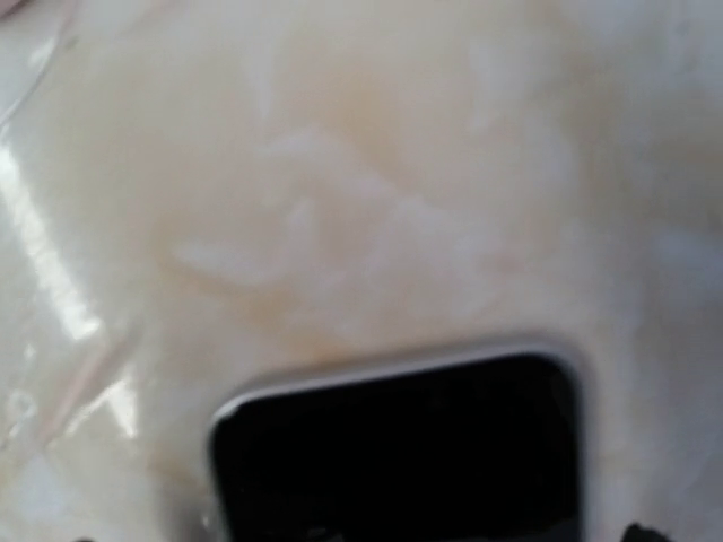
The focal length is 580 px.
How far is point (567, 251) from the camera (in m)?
0.109
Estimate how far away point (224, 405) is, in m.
0.109
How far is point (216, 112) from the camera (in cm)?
10.2
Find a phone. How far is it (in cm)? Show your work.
Position in the image: (455, 445)
Opposite edges: (210, 446), (580, 446)
Size in pixels = 580 − 210 = 370 px
Real size ≈ 6.9 cm
Distance = focal length × real size / size in pixels = 580 × 6.9 / 370 = 10.8 cm
